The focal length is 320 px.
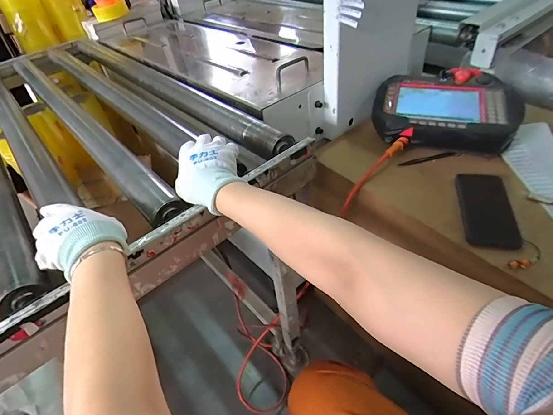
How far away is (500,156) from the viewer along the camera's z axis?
2.180 feet

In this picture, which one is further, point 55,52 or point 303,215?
point 55,52

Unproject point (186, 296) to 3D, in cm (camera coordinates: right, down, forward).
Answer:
(-32.4, 32.1, 117.7)

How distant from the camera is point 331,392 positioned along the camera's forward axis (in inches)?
22.49

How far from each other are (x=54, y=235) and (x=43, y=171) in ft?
0.867

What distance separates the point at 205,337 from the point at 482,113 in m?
0.992

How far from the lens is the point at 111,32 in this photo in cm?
121.8

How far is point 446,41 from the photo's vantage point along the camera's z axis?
0.941 meters

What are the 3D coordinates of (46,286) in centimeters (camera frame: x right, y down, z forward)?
(-27.5, 9.4, 38.9)

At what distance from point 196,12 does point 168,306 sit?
1.196 m

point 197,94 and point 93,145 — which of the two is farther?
point 197,94

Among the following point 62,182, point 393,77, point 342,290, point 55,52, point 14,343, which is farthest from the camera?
point 55,52

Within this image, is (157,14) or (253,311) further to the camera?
(157,14)

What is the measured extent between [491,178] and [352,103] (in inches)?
13.10

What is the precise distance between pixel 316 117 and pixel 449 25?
50.7 cm

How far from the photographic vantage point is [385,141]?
69.8cm

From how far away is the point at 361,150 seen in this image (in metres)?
0.712

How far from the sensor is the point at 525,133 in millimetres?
703

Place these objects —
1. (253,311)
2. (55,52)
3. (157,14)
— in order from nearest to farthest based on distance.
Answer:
(253,311), (55,52), (157,14)

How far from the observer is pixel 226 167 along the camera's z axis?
1.456 feet

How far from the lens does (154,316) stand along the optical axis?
3.667ft

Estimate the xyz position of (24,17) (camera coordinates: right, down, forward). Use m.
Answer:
(-0.917, -0.692, 1.183)

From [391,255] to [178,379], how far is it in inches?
35.73
